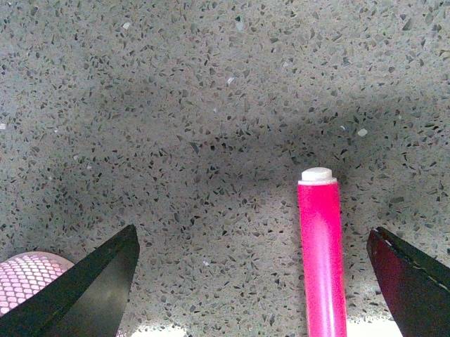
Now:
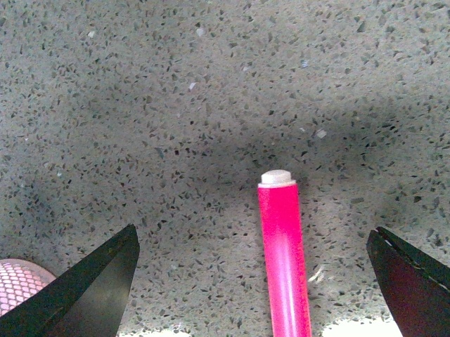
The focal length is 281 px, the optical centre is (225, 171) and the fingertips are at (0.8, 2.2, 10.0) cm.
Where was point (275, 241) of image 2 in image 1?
[314, 239]
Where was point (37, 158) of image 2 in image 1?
[67, 150]
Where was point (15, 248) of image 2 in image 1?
[41, 240]
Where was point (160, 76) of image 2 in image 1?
[197, 70]
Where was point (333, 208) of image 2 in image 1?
[372, 207]
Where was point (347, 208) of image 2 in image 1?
[386, 208]
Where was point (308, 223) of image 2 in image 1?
[346, 221]
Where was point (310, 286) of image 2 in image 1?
[346, 285]
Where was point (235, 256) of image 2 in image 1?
[269, 253]
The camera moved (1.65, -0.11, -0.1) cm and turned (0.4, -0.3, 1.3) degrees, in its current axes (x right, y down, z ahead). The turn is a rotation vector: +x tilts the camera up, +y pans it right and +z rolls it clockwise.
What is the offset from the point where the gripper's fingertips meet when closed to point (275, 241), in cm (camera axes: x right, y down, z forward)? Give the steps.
In image 1: (314, 239)
Lens distortion: small
With the camera's turn undone = (314, 239) rotated by (-0.4, 0.3, -1.3) degrees = (317, 239)
Parallax in x = 317 - 275 = 42 px
Pixels from centre = 317 - 225 = 92 px
Depth = (focal length * move right - pixels from centre * move ahead) / parallax = (281 * 1.65 - 92 * (-0.1)) / 42 = (463.65 - (-9.2)) / 42 = 472.85 / 42 = 11.3 cm
Right of the camera = (x - centre x) * depth / focal length = (275 - 225) * 11.3 / 281 = 2.0 cm
Down from the camera = (y - centre y) * depth / focal length = (241 - 171) * 11.3 / 281 = 2.8 cm
Offset = (right, down, depth) - fingertips = (2.0, 2.8, 11.3) - (0.8, 2.2, 10.0) = (1.2, 0.6, 1.3) cm
Between the fingers? maybe
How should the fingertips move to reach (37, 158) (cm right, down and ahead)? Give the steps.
In image 1: (67, 150)
Lens distortion: small
With the camera's turn undone = (67, 150) rotated by (-0.4, 0.3, -1.3) degrees = (69, 156)
Parallax in x = 69 - 37 = 32 px
Pixels from centre = 69 - 225 = -156 px
Depth = (focal length * move right - pixels from centre * move ahead) / parallax = (281 * 1.65 - (-156) * (-0.1)) / 32 = (463.65 - 15.6) / 32 = 448.05 / 32 = 14.0 cm
Right of the camera = (x - centre x) * depth / focal length = (37 - 225) * 14.0 / 281 = -9.4 cm
Down from the camera = (y - centre y) * depth / focal length = (158 - 171) * 14.0 / 281 = -0.6 cm
Offset = (right, down, depth) - fingertips = (-9.4, -0.6, 14.0) - (0.8, 2.2, 10.0) = (-10.2, -2.8, 4.0) cm
Between the fingers? no
